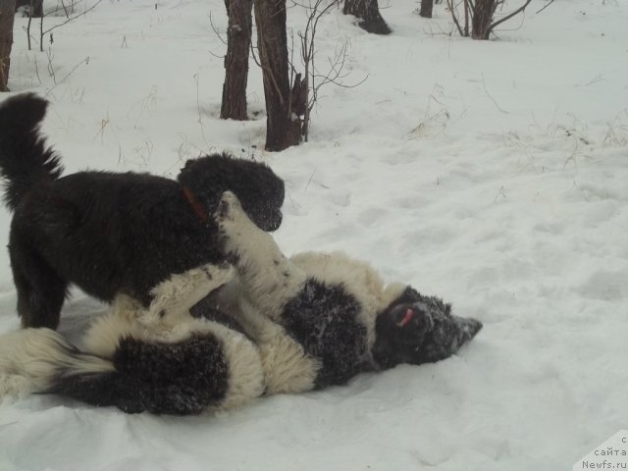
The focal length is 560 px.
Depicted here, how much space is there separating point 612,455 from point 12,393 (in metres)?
2.51

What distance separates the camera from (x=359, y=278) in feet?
10.7

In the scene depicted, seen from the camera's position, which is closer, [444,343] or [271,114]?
[444,343]

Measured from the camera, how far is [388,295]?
10.6 feet

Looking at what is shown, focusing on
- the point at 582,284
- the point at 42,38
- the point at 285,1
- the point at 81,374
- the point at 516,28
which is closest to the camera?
the point at 81,374

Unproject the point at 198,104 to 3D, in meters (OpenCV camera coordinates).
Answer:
(-1.47, -1.68, 7.22)

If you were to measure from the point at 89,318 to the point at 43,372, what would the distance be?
909 mm

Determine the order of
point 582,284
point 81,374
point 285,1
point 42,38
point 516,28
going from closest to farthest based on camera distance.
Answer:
1. point 81,374
2. point 582,284
3. point 285,1
4. point 42,38
5. point 516,28

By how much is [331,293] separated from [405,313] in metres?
0.41

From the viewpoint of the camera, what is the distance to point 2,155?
10.5ft

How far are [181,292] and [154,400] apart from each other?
50 cm

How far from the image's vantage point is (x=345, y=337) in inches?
116

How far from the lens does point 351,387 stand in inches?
115

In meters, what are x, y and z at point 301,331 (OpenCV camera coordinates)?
(-0.06, 0.49, 2.91)

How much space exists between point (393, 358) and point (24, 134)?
7.93ft

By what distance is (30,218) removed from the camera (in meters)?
2.99

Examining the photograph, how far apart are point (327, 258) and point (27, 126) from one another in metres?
1.86

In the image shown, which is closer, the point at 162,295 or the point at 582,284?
the point at 162,295

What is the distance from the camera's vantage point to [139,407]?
2471 mm

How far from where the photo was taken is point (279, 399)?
271 centimetres

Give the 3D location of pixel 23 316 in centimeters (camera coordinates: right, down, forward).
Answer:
(-160, 45, 311)

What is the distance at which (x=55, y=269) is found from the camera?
3059 mm

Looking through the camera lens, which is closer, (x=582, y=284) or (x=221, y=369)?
(x=221, y=369)
